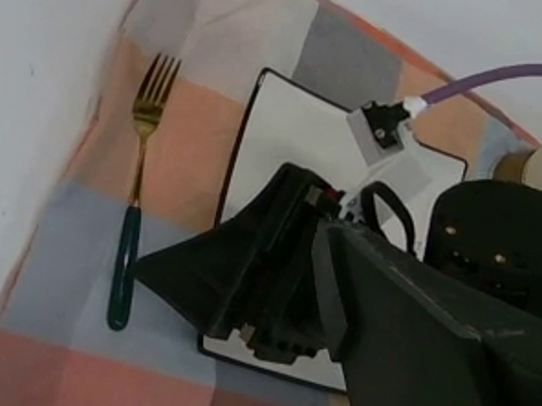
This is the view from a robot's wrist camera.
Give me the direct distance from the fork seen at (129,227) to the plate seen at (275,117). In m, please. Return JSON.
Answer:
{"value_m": 0.141}
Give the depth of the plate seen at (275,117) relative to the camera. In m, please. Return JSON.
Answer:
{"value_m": 0.540}
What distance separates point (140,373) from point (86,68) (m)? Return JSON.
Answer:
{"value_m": 0.210}
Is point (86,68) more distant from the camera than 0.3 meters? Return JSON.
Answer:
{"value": true}
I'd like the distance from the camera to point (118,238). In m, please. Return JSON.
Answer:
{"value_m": 0.472}
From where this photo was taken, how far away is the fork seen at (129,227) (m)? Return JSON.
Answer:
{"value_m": 0.475}
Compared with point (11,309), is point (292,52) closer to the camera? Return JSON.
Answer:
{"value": false}
